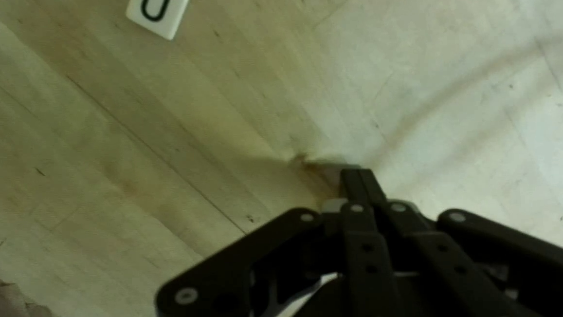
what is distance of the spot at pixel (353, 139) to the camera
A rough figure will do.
From the lens, the spot at pixel (353, 139) is about 16 cm away.
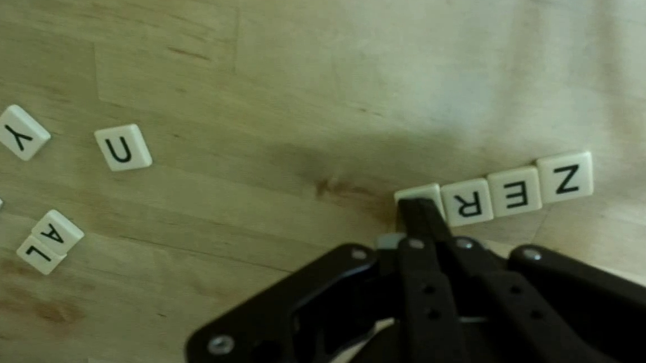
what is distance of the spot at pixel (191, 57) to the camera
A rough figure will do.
From the lens, the spot at pixel (191, 57) is about 16 cm away.
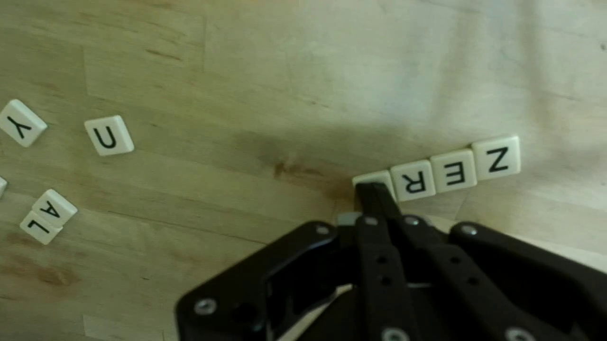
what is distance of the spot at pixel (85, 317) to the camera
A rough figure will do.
From the lens, the spot at pixel (85, 317) is about 25 cm away.
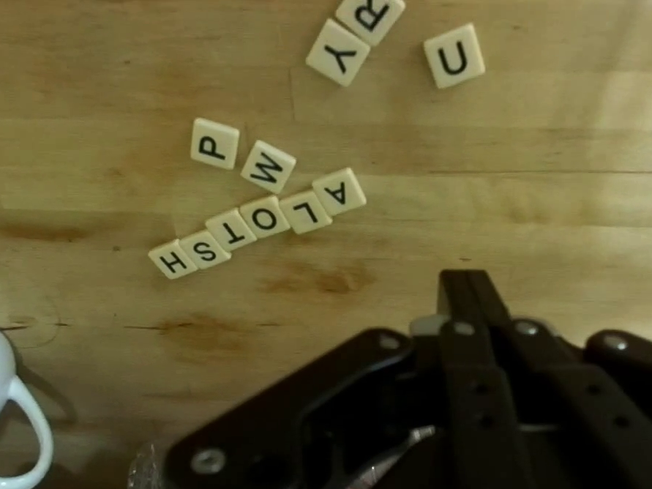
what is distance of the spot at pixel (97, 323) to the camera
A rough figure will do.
From the lens, the spot at pixel (97, 323) is about 31 cm away.
